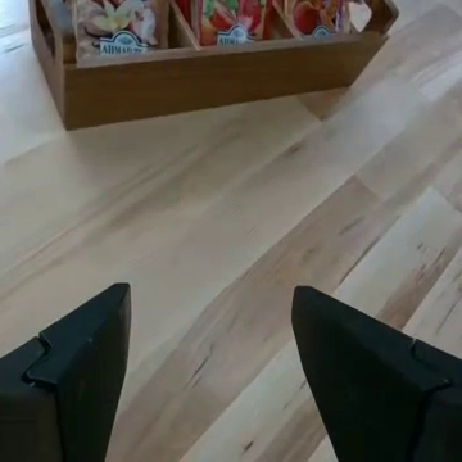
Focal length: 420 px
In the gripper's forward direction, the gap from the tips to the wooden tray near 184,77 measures 176 mm.
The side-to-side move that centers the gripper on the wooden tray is 10 mm to the left.
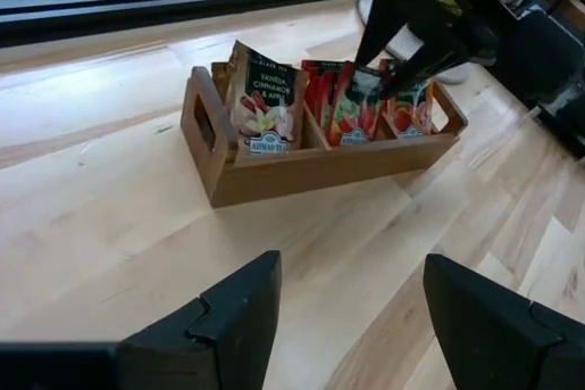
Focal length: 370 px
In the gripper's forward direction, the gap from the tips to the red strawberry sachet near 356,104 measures 214 mm.
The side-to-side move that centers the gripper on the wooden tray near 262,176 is 56 mm to the left.
